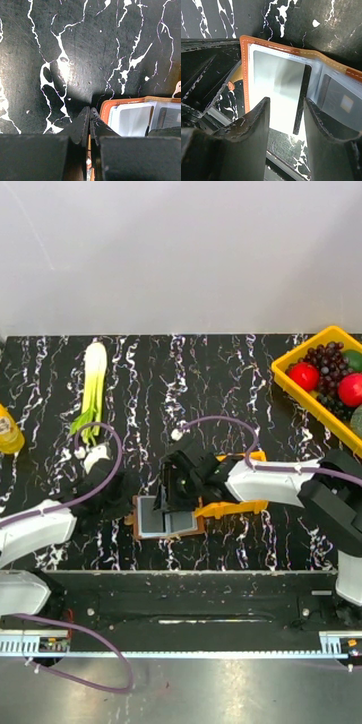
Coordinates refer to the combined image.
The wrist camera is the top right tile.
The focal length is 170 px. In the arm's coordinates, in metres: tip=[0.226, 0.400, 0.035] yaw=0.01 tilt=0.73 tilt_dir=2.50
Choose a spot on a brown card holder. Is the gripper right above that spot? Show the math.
Brown card holder: at (315, 72)
Spot straight below the gripper: (292, 98)
Error right in the picture ≈ 0.020 m
Error up in the picture ≈ 0.030 m
Picture right, in the arm's axes = (cos(yaw), sin(yaw)) = (cos(0.01), sin(0.01)) = (1.000, 0.010)
Picture up, in the arm's axes = (-sin(yaw), cos(yaw)) = (-0.010, 1.000)
Move = error right × picture right + error up × picture up = 0.020 × (1.000, 0.010) + 0.030 × (-0.010, 1.000) = (0.020, 0.030) m
New position = tip + move = (0.226, 0.400) + (0.020, 0.030) = (0.246, 0.430) m
Distance to move = √(0.020² + 0.030²) = 0.036 m
Lined up (within 0.02 m)? 0.036 ≥ 0.02, so no
